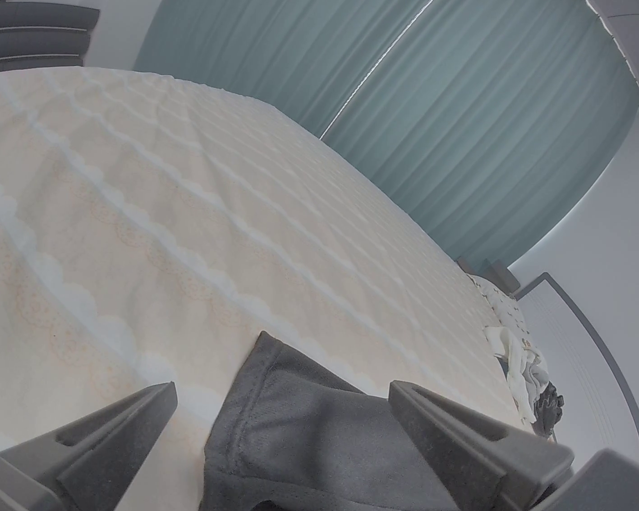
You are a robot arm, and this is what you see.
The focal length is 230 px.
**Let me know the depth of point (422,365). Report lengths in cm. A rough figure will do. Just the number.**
27

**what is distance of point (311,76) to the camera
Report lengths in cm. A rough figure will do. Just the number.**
132

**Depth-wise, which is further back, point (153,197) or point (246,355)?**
point (153,197)

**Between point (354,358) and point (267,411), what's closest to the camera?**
point (267,411)

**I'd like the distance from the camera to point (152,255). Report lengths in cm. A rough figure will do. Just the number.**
13

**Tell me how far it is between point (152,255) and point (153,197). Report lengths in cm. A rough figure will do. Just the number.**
7

